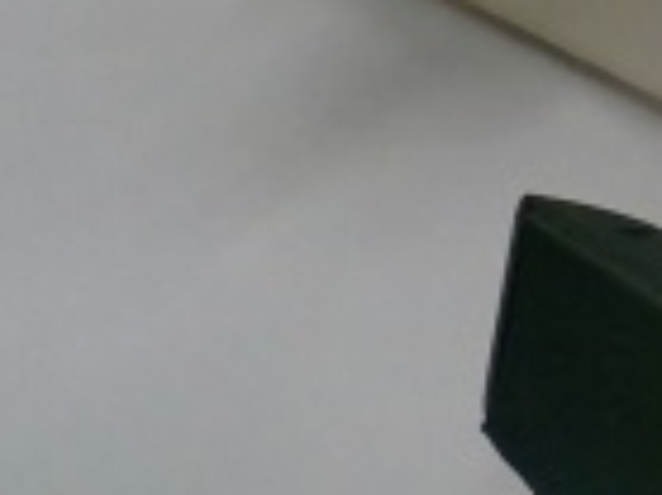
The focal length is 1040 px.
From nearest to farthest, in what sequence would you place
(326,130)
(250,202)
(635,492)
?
(635,492)
(250,202)
(326,130)

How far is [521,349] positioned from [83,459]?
16.0cm

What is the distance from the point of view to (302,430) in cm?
26.4

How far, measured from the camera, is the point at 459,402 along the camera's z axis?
284mm

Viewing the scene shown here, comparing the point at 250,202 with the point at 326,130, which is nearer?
the point at 250,202

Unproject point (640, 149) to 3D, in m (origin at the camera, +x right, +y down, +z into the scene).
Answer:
(0.102, -0.033, 0.389)

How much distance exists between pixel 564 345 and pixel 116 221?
0.218m

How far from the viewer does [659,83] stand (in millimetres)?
402

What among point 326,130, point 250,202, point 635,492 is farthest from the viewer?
point 326,130

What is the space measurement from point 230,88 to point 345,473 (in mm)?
157

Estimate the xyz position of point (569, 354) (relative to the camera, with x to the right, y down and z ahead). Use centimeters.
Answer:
(2.1, 1.0, 10.0)

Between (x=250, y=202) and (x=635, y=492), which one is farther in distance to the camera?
(x=250, y=202)

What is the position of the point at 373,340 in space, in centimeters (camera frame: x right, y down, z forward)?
(1.0, 2.6, 29.3)

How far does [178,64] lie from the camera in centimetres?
36.7

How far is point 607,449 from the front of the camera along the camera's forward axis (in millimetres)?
96

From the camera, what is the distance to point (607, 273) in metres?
0.096

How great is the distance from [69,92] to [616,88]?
20.2 centimetres

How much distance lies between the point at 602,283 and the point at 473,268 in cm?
22.8

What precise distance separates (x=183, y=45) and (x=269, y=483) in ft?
0.607

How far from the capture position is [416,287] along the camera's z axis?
312 millimetres

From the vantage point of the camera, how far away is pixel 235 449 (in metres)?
0.254

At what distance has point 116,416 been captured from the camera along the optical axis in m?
0.253
